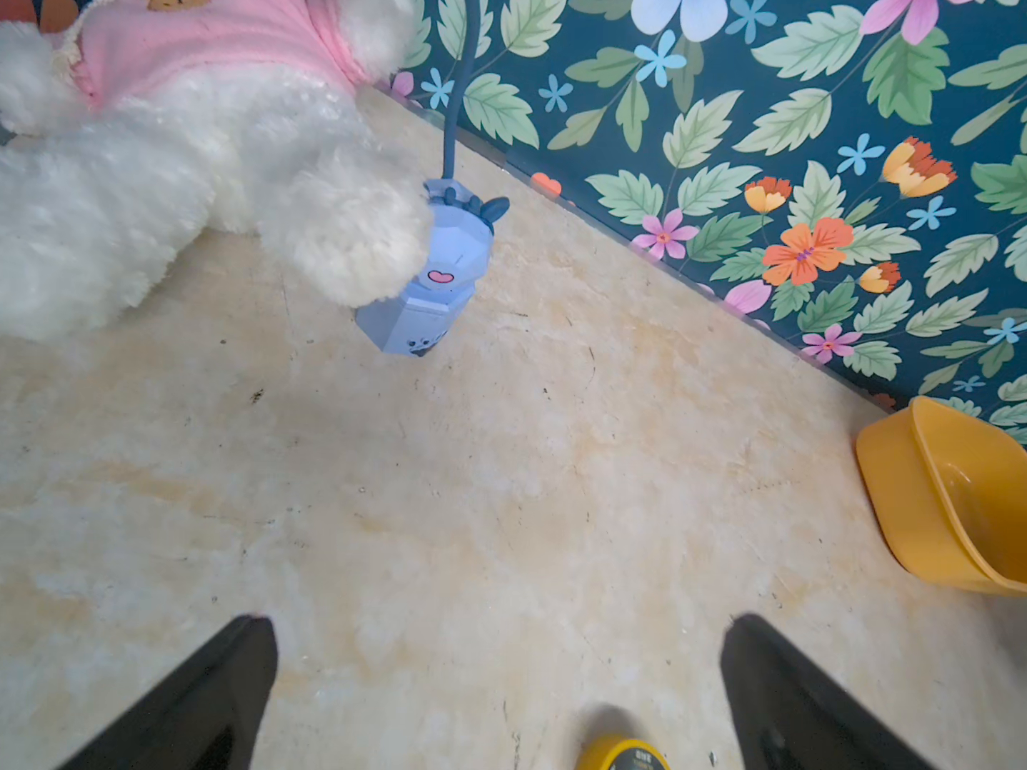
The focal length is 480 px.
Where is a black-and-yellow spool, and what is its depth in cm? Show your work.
Pixel: (622, 766)
Edge pixels: (576, 764), (667, 764)
Size in the image = 667 - 576 = 91 px
True size ≈ 4.8 cm
Depth = focal length × true size / size in the image = 480 × 4.8 / 91 = 25.3 cm
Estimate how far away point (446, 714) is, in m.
0.228
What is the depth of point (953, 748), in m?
0.376
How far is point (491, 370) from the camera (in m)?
0.330
